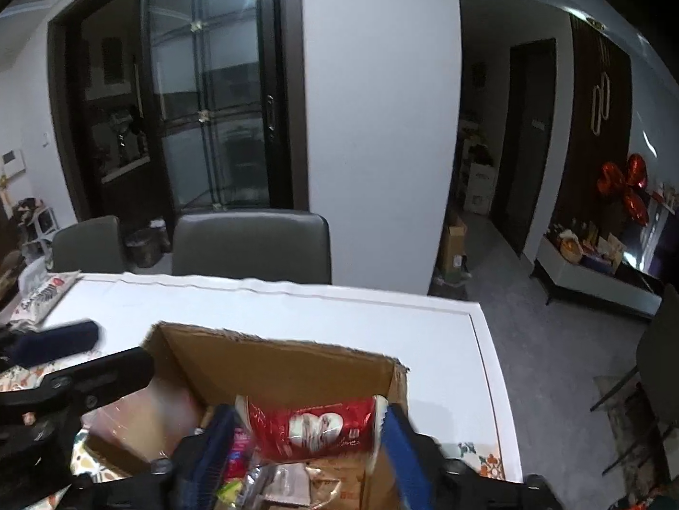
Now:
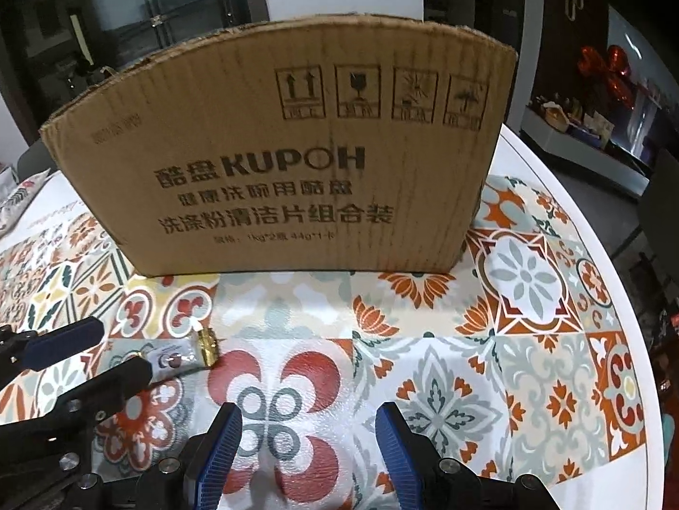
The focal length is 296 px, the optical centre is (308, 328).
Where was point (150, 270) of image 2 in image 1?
hidden
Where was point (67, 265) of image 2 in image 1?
hidden
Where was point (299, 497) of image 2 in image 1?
out of view
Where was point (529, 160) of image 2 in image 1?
[499, 406]
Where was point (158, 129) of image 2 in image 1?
hidden
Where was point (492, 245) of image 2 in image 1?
out of view
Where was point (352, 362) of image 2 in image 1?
out of view
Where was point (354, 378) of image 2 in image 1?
out of view
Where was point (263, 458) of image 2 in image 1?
out of view
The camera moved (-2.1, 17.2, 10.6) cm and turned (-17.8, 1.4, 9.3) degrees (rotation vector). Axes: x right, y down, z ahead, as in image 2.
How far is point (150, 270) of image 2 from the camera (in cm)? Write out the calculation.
Match in image 1: hidden, so can't triangulate
Depth by eye ≈ 19.8 cm
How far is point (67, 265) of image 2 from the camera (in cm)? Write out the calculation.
Match in image 1: hidden, so can't triangulate
Depth by eye ≈ 24.7 cm
